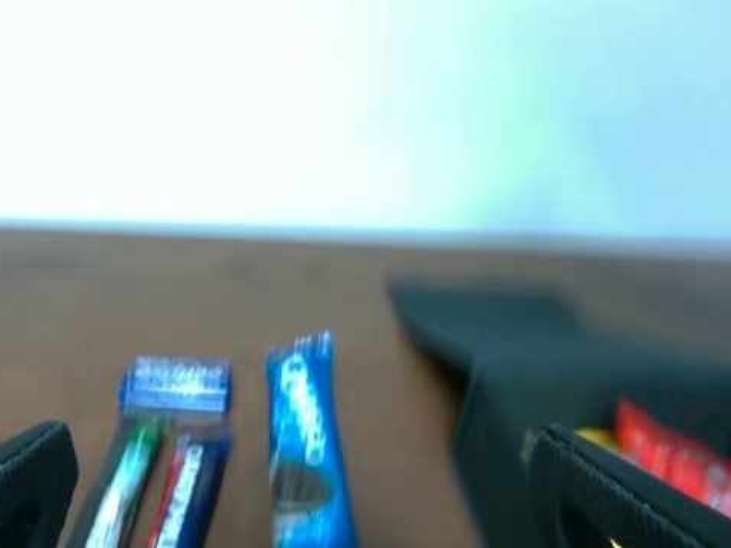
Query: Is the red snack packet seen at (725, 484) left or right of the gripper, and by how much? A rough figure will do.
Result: Probably 9 in to the right.
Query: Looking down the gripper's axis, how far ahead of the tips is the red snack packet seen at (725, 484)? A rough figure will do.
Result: 4 in from the fingertips.
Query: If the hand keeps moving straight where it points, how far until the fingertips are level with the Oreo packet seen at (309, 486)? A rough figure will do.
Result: Roughly 5 in.
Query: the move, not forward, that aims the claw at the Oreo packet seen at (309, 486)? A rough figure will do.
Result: You'd go 0 in to the right and 6 in down.
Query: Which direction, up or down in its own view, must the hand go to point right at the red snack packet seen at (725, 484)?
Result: It has to go down to point at the red snack packet seen at (725, 484).
